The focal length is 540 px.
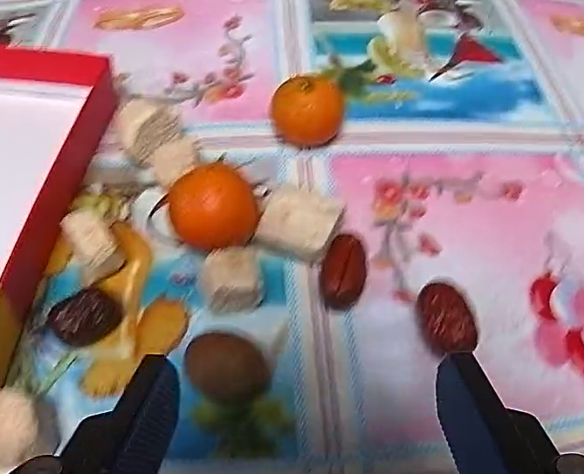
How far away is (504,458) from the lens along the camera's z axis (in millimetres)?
73

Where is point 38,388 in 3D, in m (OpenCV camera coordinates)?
(-0.088, 0.053, 0.168)

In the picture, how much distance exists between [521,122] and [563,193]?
0.048 meters

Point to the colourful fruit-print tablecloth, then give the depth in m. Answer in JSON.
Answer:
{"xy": [476, 48], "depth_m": 0.286}

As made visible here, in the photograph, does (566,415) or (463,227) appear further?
(463,227)

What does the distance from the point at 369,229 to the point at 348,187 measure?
0.076 feet

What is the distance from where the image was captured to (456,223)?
215mm

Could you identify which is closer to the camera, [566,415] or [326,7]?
[566,415]

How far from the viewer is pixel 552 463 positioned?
70 mm

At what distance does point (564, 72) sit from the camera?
28.0 centimetres

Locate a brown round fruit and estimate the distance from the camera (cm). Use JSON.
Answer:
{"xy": [227, 364], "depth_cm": 16.0}

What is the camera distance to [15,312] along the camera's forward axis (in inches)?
6.71

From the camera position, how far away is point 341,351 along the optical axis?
0.182m

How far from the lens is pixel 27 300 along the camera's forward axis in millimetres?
180

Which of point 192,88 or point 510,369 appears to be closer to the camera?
point 510,369

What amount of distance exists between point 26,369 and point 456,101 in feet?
0.756

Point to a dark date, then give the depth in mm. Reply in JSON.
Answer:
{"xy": [83, 314], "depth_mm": 171}

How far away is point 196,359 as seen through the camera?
6.32 inches

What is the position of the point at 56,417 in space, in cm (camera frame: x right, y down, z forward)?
(-8.0, 6.1, 16.3)

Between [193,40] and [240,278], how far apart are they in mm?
167
